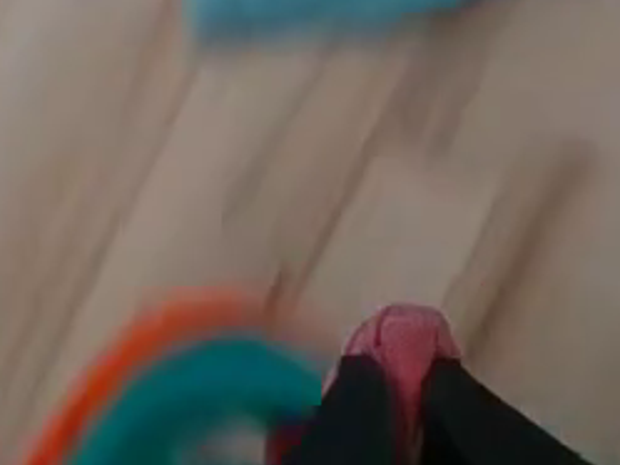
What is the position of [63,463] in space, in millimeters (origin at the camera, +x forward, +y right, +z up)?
(189, -58, -55)

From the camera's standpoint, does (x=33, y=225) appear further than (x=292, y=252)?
Yes

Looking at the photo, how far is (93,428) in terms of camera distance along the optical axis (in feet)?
0.61

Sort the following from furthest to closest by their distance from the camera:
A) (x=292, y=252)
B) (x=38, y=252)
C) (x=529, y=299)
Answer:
(x=38, y=252) > (x=292, y=252) > (x=529, y=299)

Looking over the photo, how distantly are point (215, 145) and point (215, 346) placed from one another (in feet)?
0.38

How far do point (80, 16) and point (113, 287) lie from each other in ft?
0.34

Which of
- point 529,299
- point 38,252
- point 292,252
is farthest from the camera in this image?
point 38,252

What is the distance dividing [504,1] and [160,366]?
0.17 m

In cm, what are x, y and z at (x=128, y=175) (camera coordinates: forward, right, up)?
(29.1, -6.5, 2.0)

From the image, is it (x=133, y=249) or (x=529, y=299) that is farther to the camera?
(x=133, y=249)

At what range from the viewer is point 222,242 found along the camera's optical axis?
10.96 inches

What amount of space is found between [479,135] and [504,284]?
4.9cm

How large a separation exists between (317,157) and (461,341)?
78 millimetres

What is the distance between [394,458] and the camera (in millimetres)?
78

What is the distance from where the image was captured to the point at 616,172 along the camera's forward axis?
24.8cm

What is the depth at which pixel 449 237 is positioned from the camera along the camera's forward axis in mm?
259

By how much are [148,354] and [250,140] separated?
4.47 inches

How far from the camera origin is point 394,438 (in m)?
0.08

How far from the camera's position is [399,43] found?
0.888 ft

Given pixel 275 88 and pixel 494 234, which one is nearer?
pixel 494 234

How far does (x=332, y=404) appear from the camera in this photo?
89 mm

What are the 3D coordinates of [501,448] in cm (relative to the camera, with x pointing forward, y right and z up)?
(7.6, 1.8, -2.1)

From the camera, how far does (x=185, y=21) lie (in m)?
0.28
